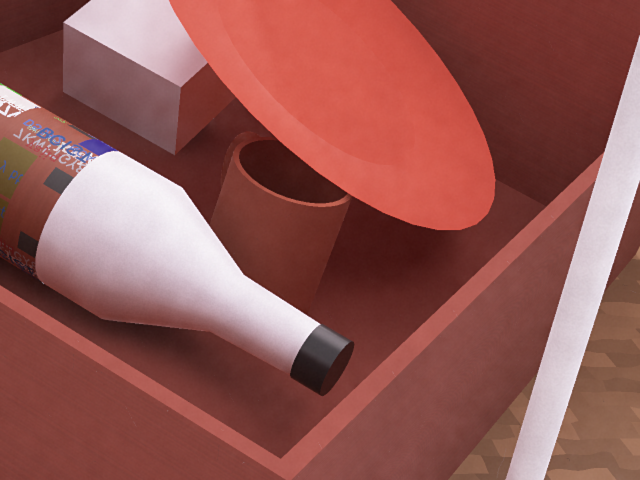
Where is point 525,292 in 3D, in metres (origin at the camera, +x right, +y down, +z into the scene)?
(0.089, 0.023, 0.669)

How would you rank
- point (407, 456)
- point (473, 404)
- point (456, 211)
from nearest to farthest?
point (407, 456) → point (473, 404) → point (456, 211)

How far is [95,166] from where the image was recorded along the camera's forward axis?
744mm

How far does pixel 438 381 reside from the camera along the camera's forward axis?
0.58 m

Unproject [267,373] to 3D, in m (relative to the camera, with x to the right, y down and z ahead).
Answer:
(-0.026, 0.067, 0.777)

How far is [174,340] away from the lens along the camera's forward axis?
2.543 ft

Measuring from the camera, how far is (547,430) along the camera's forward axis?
0.49 meters

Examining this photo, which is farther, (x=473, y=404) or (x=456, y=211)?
(x=456, y=211)

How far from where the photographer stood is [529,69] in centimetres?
100.9

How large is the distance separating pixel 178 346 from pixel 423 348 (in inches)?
10.56

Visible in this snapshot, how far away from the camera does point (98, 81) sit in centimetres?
93.1

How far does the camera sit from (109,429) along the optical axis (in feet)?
1.54

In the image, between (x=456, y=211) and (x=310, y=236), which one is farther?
(x=456, y=211)

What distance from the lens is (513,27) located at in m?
1.00

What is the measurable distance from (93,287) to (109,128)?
223mm

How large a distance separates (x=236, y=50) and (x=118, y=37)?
109 mm

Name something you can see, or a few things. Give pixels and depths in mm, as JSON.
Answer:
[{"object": "block", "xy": [141, 70], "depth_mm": 902}, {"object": "mug", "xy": [274, 222], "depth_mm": 778}]

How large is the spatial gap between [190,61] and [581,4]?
256 mm
